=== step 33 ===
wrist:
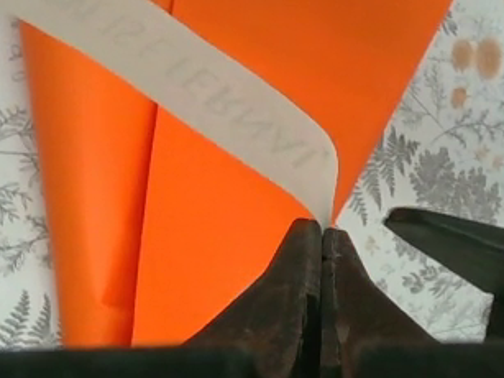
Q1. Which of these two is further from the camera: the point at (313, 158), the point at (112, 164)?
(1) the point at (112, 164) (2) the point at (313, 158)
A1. (1) the point at (112, 164)

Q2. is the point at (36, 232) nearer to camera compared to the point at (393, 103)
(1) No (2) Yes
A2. (2) Yes

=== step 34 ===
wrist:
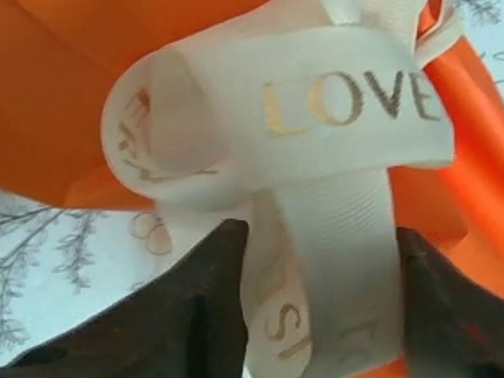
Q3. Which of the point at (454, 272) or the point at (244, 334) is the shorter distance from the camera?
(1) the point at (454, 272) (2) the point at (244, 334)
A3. (1) the point at (454, 272)

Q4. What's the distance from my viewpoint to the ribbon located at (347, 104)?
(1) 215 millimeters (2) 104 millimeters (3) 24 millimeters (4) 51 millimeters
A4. (2) 104 millimeters

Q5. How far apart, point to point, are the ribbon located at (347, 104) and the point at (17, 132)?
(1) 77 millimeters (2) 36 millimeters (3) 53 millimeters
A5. (1) 77 millimeters

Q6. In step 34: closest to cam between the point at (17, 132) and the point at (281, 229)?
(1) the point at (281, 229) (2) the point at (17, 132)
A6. (1) the point at (281, 229)

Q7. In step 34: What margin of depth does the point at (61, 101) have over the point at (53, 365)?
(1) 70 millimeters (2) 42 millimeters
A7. (1) 70 millimeters

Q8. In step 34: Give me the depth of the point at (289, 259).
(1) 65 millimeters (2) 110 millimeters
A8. (2) 110 millimeters

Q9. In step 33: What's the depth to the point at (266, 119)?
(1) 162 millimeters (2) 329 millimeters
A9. (1) 162 millimeters

